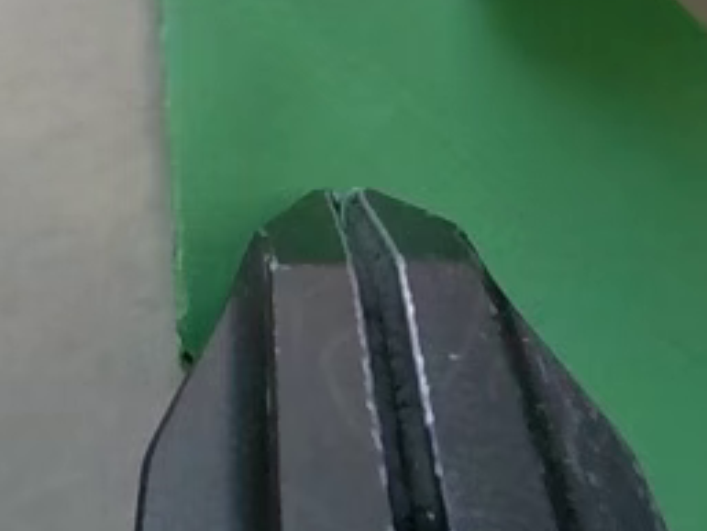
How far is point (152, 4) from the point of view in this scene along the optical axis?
10.4 centimetres

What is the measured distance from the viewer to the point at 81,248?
9.5 centimetres

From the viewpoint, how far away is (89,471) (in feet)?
0.295

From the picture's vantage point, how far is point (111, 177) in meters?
0.098

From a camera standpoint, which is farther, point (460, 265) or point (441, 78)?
point (441, 78)

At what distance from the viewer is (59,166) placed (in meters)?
0.097

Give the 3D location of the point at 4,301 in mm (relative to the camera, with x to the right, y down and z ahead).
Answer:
(-30, 3, 92)

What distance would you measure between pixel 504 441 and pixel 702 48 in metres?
0.077

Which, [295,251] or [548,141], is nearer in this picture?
[295,251]

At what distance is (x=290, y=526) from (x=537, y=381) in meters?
0.020

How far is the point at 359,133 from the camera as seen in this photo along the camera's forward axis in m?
0.106

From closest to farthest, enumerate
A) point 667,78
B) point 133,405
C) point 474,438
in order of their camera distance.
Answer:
point 474,438
point 133,405
point 667,78

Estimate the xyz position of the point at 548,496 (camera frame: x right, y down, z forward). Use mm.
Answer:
(11, 13, 65)

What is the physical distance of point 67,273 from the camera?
9.4cm

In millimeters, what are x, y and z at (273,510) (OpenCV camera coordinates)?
(-5, 13, 61)

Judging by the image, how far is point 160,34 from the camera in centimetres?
10.4

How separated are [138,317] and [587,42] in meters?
0.060

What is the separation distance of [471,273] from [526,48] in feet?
0.160

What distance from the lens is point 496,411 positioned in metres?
0.068

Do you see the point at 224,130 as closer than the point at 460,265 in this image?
No

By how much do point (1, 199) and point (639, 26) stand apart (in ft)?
0.244

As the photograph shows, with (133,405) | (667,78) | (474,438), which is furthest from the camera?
(667,78)

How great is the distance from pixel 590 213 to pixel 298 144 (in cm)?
3.2
